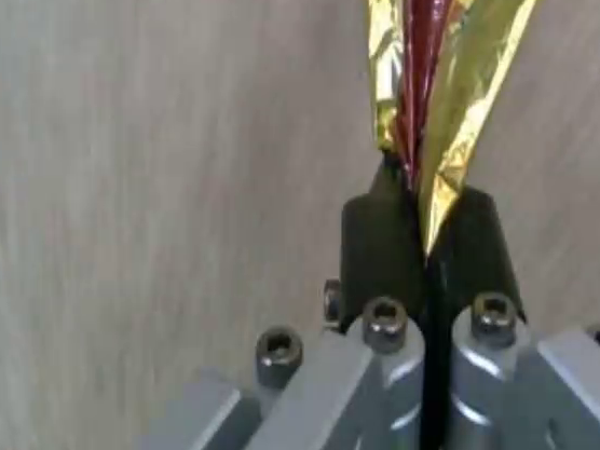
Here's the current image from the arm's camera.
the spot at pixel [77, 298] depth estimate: 17.5 cm
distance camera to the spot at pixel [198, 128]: 17.8 cm
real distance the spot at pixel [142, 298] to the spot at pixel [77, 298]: 2.1 cm
